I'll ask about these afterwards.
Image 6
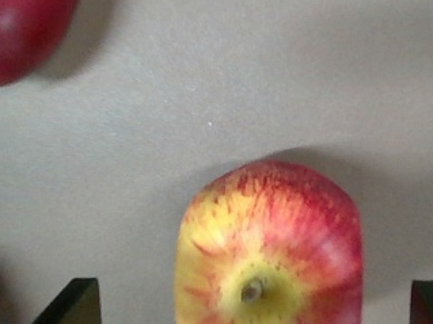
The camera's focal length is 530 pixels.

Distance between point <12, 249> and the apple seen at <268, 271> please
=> 141 mm.
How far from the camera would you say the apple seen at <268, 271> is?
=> 165 mm.
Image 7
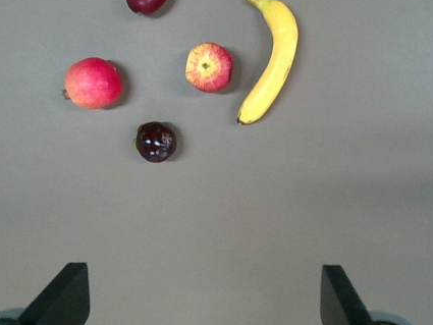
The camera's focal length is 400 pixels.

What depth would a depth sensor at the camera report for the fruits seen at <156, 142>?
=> 573 mm.
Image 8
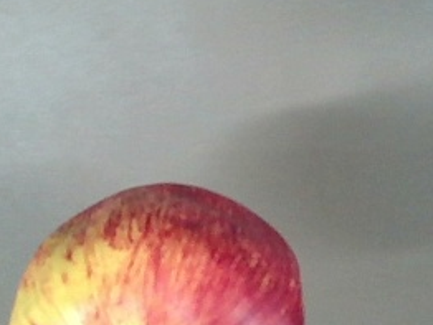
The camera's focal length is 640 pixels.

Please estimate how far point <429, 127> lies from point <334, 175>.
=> 46 mm.
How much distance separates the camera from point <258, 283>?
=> 126 mm.
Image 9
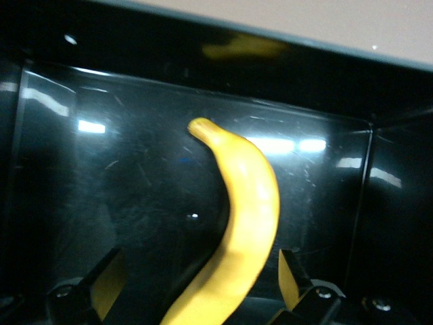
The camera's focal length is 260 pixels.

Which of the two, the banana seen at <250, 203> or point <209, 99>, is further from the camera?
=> Point <209, 99>.
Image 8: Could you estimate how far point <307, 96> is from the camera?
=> 284 mm.
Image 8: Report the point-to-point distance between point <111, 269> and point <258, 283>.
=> 29 mm.
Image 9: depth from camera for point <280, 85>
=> 187 mm.
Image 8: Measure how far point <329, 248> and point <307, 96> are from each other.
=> 71 mm.
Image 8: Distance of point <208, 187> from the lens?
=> 294 mm.
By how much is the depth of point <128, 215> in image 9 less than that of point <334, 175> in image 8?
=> 72 mm.
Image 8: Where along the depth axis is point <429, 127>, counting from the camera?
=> 285 mm.
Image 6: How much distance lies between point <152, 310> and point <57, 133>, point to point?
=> 88 mm.
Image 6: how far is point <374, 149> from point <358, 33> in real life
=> 48 mm.
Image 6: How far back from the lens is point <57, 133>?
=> 241 mm.
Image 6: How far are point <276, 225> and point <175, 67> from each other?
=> 92 mm.
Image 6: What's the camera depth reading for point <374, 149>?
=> 209 mm.
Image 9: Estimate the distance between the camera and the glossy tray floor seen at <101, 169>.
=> 215 mm.
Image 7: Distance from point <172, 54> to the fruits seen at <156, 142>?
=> 142 mm.
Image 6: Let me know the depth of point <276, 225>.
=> 162 mm.
